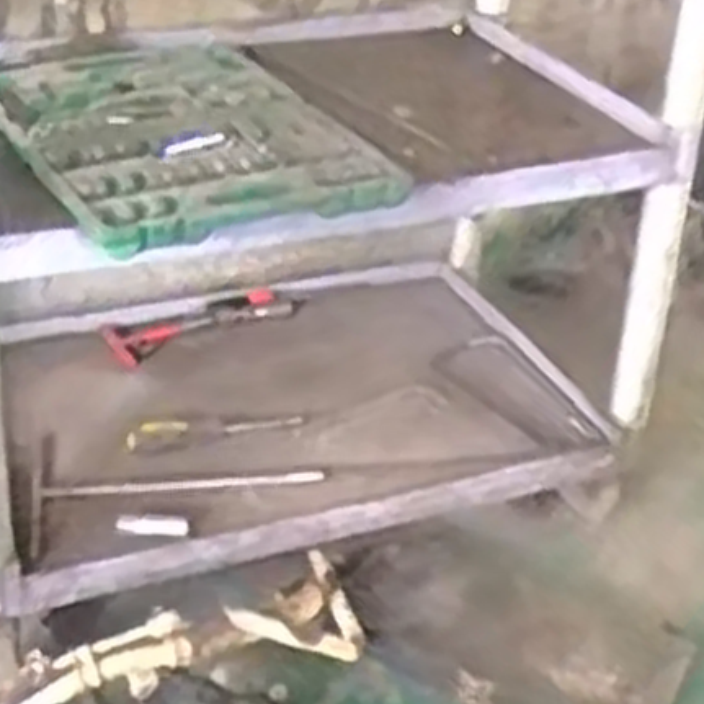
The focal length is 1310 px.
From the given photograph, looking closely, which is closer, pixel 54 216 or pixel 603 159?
pixel 54 216

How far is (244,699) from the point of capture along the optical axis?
113.2 cm

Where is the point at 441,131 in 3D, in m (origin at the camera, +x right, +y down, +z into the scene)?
(0.083, -0.202, 1.189)

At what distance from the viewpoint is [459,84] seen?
1301mm

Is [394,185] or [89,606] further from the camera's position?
[89,606]

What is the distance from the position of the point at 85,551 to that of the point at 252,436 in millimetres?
225

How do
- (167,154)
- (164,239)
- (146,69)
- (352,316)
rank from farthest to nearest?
(352,316)
(146,69)
(167,154)
(164,239)

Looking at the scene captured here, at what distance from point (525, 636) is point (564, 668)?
54 mm

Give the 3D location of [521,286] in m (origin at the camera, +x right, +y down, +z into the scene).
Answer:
(0.246, -0.096, 1.897)

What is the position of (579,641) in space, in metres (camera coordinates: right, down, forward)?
(0.206, 0.262, 1.226)

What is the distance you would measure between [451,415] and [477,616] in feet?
0.691

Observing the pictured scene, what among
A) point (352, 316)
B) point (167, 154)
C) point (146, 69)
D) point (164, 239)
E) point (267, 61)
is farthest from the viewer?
point (352, 316)

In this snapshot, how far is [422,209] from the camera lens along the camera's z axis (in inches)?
43.47

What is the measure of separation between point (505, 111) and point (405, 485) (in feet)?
1.217

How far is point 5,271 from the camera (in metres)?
0.999

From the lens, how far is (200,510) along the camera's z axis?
121.4 cm

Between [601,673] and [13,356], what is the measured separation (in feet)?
2.253

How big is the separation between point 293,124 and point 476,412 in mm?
395

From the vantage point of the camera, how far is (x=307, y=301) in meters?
1.569

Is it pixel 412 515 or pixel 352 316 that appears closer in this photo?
pixel 412 515

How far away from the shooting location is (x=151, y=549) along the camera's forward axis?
119.5 cm

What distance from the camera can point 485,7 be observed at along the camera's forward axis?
1.435 metres

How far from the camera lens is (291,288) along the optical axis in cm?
158.8
